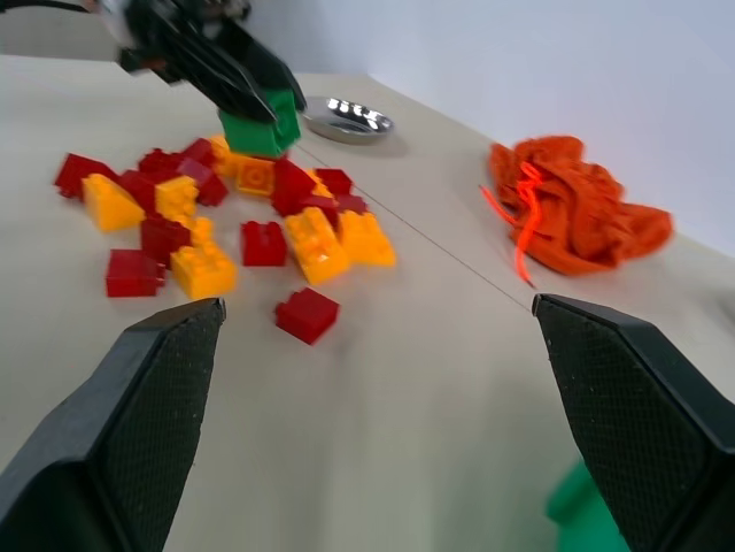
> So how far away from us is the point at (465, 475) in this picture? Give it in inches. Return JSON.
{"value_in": 9.2}
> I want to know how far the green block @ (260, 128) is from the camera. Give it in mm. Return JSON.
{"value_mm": 275}
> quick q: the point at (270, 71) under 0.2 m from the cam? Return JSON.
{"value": false}
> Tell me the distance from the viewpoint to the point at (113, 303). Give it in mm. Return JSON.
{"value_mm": 271}
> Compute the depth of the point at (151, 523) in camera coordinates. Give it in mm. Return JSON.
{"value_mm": 66}
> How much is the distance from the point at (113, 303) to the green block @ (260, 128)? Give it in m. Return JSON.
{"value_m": 0.138}
